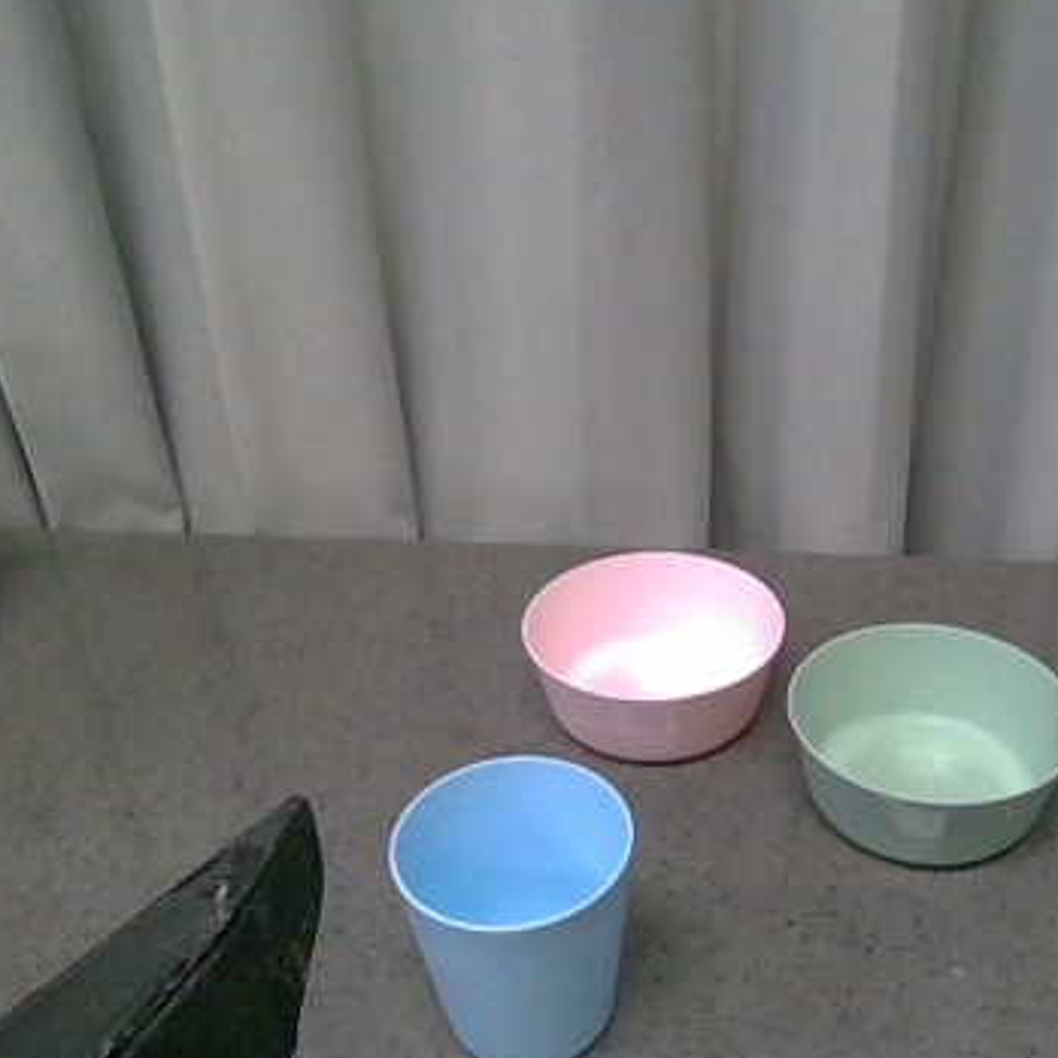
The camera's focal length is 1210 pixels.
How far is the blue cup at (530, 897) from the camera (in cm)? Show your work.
True span ~ 10.2 cm
Edge pixels: (479, 761), (587, 1047)
Span in pixels = sqrt((587 - 479)**2 + (1047 - 761)**2) = 306 px
Depth = focal length * true span / span in pixels = 1210 * 10.2 / 306 = 40.3 cm
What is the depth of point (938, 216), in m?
0.634
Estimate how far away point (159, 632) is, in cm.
63.1
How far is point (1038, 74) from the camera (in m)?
0.597
